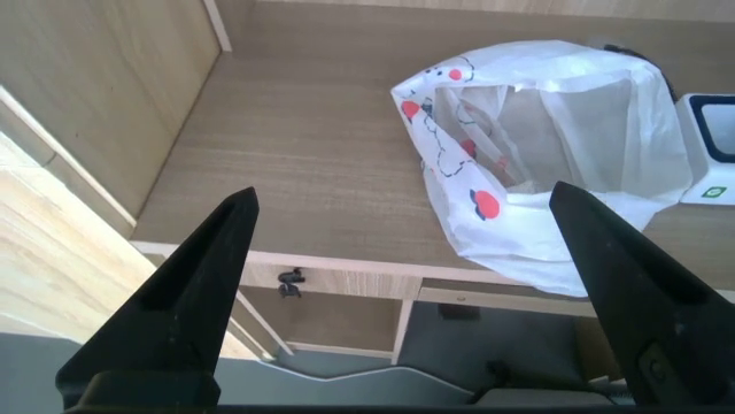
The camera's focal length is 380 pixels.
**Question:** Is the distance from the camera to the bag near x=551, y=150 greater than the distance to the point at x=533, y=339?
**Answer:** no

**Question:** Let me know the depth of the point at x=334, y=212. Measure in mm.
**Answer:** approximately 404 mm

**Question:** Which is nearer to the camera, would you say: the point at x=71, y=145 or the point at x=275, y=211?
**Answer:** the point at x=71, y=145

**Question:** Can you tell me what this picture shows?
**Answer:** Two black gripper fingers reach over a wooden desk that holds an open white bag with red fruit-like prints, next to a partly visible white object, with an open compartment below the desktop.

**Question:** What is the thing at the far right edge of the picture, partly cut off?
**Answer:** It is a white device or box with a dark-framed panel on top and a small green label on its side.

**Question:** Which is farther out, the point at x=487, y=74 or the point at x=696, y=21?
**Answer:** the point at x=696, y=21

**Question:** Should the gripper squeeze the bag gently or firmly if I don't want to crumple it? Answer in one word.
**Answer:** Gently

